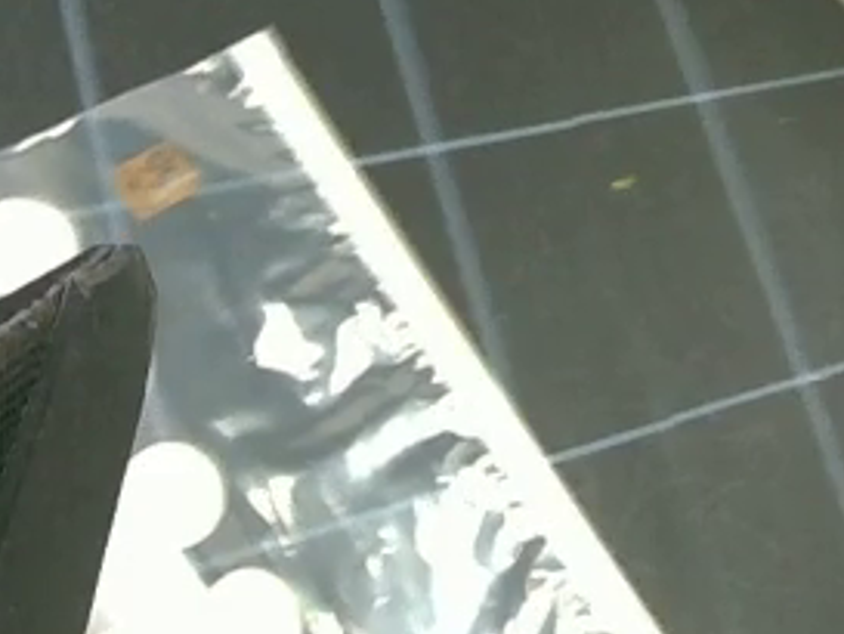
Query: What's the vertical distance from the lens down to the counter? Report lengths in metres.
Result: 0.362m
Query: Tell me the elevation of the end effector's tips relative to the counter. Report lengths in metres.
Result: 0.225m
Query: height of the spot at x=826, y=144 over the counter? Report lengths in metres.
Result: 0.000m
